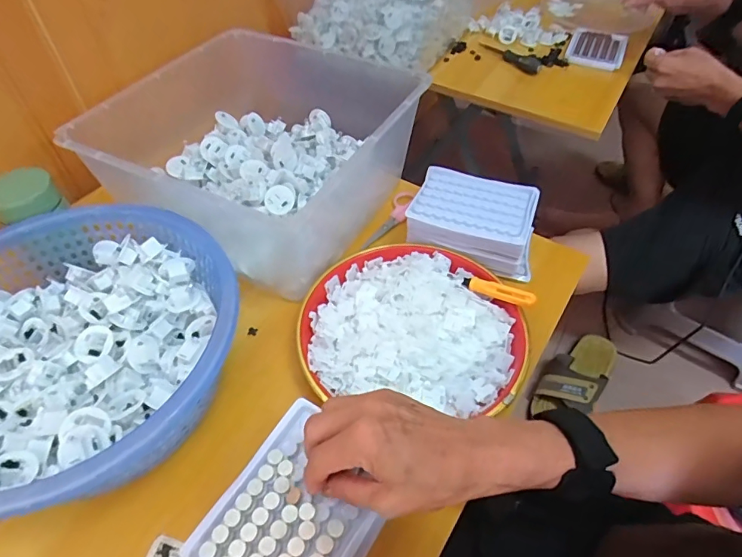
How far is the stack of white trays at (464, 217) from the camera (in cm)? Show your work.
Edges: (406, 208), (531, 235)
Actual span across the view ≈ 15.1 cm
Apparent span = √((531 − 406)² + (235 − 208)²) = 128 px
Focal length ≈ 470 px
Distance from the camera = focal length × actual span / apparent span = 470 × 15.1 / 128 = 55.4 cm
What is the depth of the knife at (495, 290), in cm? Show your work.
Edges: (463, 282), (535, 302)
Actual span across the view ≈ 7.7 cm
Apparent span = √((535 − 463)² + (302 − 282)²) = 75 px
Distance from the camera = focal length × actual span / apparent span = 470 × 7.7 / 75 = 48.3 cm
